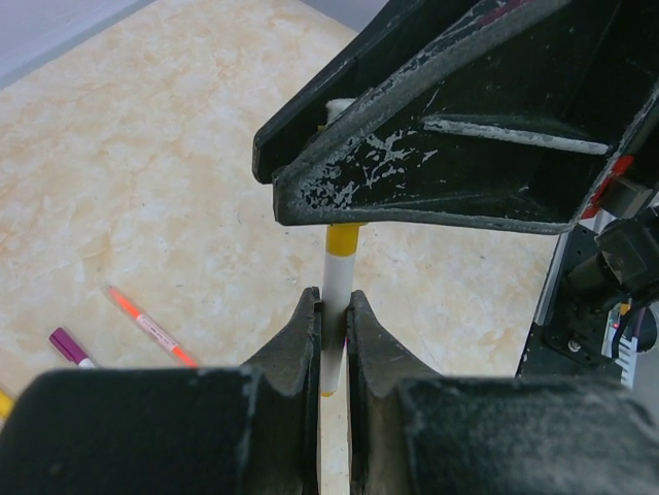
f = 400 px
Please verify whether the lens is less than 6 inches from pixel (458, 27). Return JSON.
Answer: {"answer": true}
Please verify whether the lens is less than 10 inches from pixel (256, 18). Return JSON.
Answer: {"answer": false}
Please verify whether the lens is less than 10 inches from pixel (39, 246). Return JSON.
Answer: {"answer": false}
